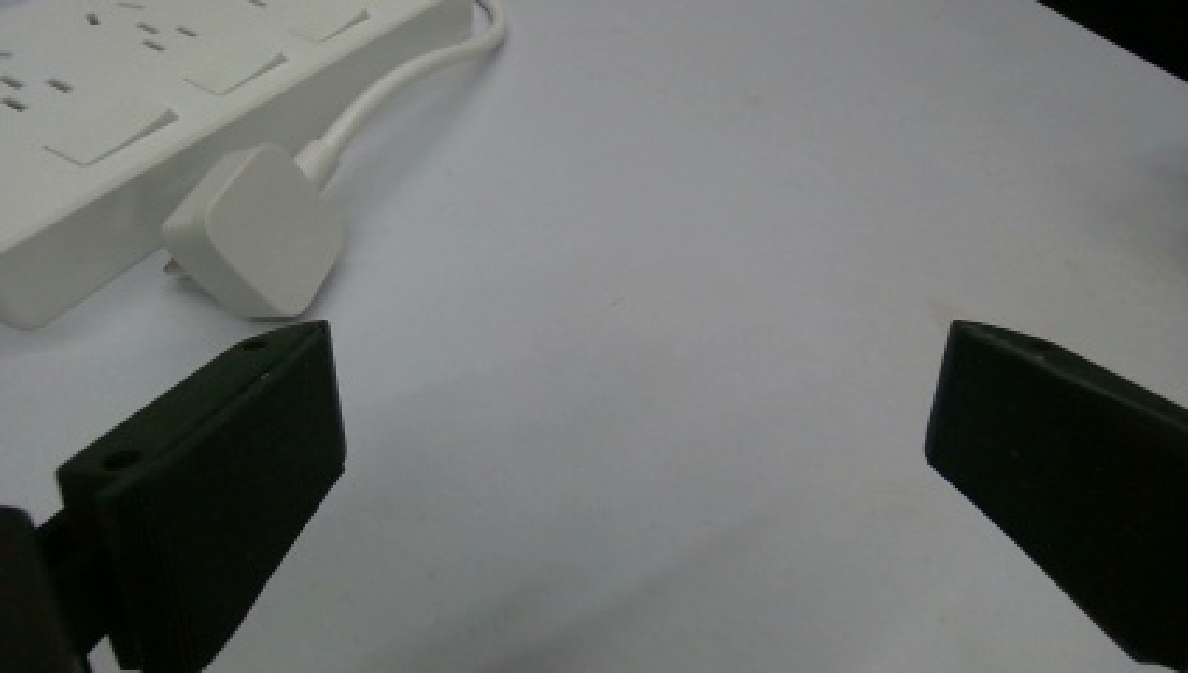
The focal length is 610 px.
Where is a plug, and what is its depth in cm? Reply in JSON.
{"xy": [253, 231], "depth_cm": 14.7}
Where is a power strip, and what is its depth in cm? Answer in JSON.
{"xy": [149, 85], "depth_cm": 17.9}
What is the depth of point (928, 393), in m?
0.194
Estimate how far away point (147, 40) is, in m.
0.192
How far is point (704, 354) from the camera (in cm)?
18.6
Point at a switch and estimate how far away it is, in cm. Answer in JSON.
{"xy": [133, 119], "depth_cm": 16.7}
